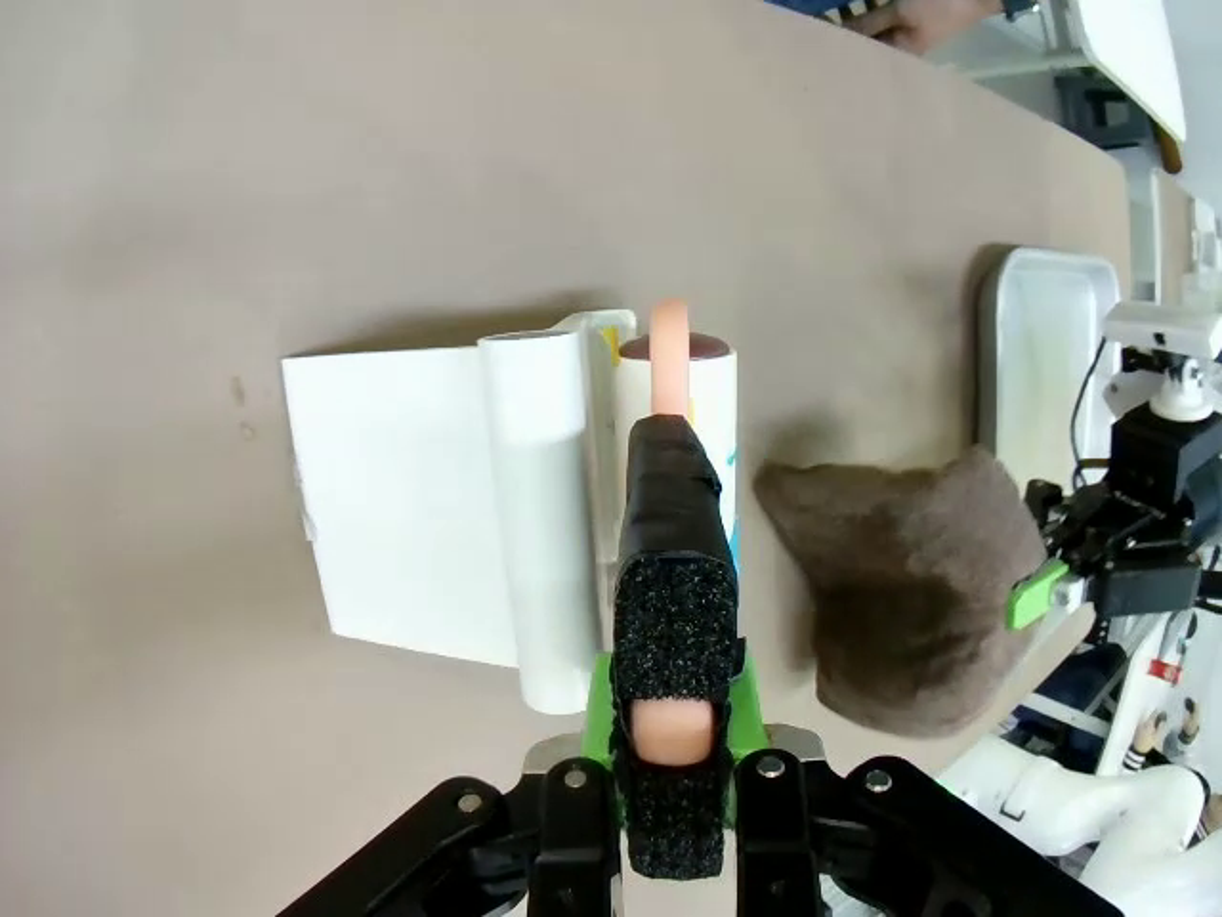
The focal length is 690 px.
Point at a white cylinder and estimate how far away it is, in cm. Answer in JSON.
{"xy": [531, 371], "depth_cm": 16.6}
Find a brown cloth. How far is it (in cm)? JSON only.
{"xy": [913, 558], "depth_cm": 29.2}
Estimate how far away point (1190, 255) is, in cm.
137.1
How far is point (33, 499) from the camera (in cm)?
17.5
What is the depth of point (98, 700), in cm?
19.5
